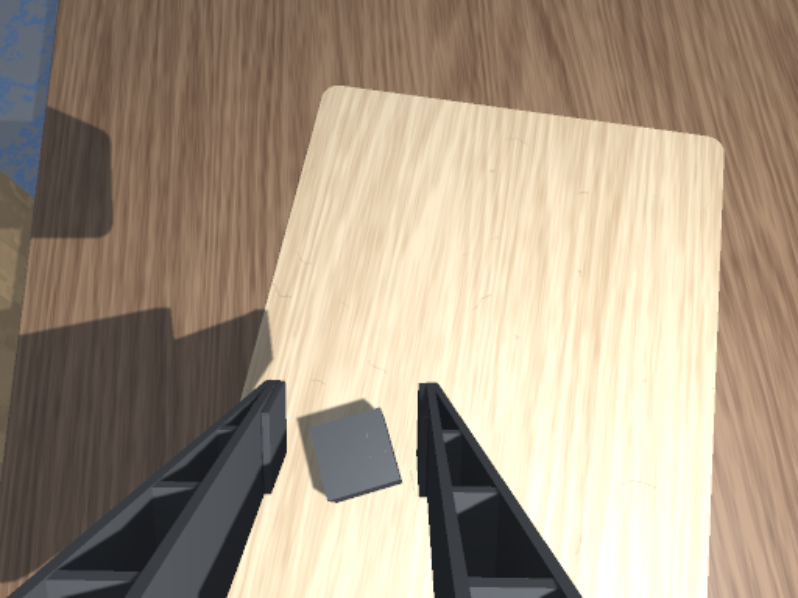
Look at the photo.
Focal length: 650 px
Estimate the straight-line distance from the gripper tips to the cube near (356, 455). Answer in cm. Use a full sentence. From the fingertips, the distance to the cube near (356, 455) comes to 19.2 centimeters.
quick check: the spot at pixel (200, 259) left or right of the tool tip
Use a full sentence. In the photo, the spot at pixel (200, 259) is found to the left of the gripper.
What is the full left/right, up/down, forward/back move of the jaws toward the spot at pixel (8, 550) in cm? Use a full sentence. The TCP reaches the spot at pixel (8, 550) after a tool-frame translation of 20.9 centimeters left, 15.9 centimeters down and 18.3 centimeters forward.
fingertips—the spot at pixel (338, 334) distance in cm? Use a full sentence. Distance from the claw tips to the spot at pixel (338, 334) is estimated at 24.7 centimeters.
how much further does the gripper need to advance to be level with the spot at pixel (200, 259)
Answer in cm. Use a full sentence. Measured along the approach axis, the fingertips are short of the spot at pixel (200, 259) by 27.2 centimeters.
